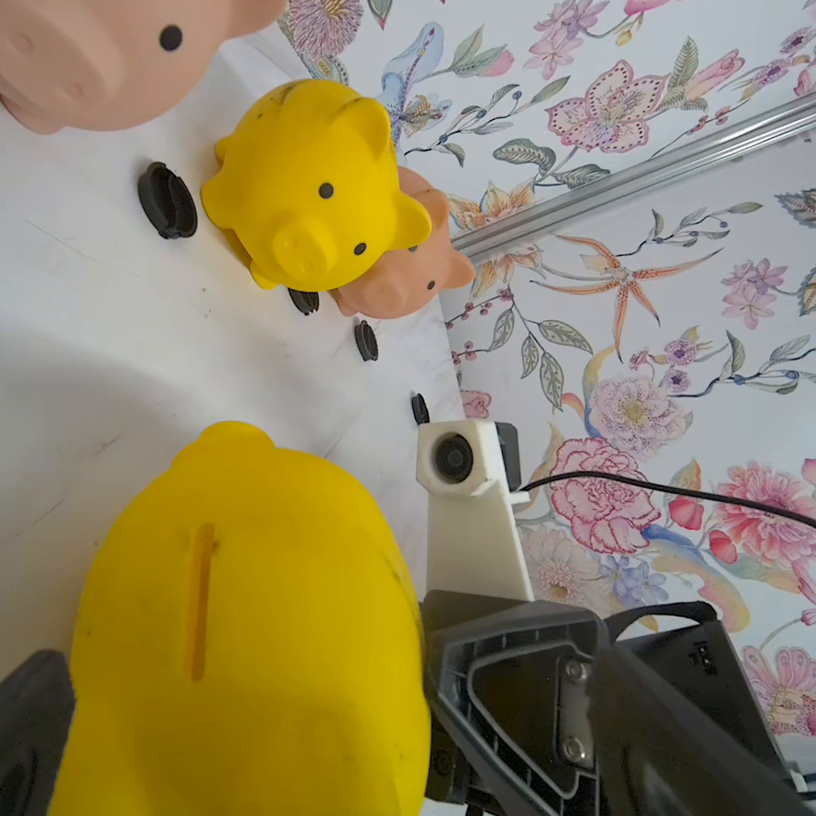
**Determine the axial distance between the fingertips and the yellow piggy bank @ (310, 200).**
0.212 m.

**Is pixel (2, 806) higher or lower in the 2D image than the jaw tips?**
Lower.

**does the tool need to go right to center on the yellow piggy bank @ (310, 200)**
Nope.

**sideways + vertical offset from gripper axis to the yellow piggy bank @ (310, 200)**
Left: 0.011 m, up: 0.039 m.

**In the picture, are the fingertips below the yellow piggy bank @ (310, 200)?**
Yep.

